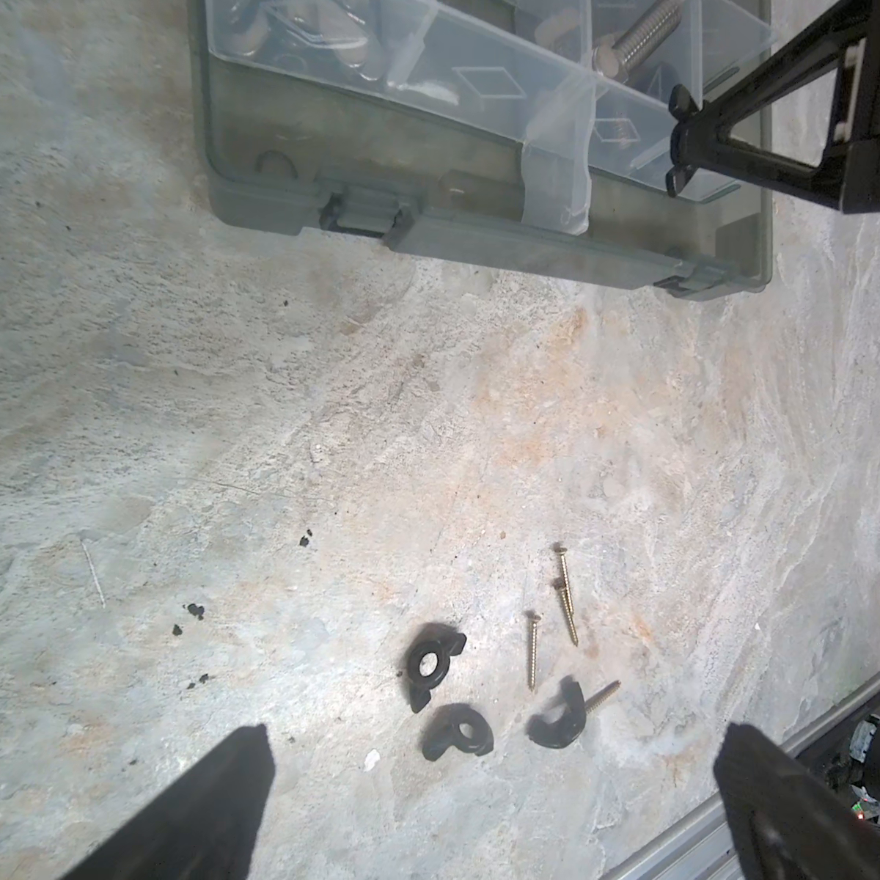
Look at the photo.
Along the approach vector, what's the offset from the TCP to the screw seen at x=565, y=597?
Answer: The remaining forward travel before the fingers are even with the screw seen at x=565, y=597 is 6.4 inches.
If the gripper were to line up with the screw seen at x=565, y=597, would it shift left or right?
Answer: The side of the gripper that the screw seen at x=565, y=597 is on is the right.
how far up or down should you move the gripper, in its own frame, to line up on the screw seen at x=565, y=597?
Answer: The TCP, moving up or down in gripper coordinates to center on the screw seen at x=565, y=597, needs to go 4.0 inches down.
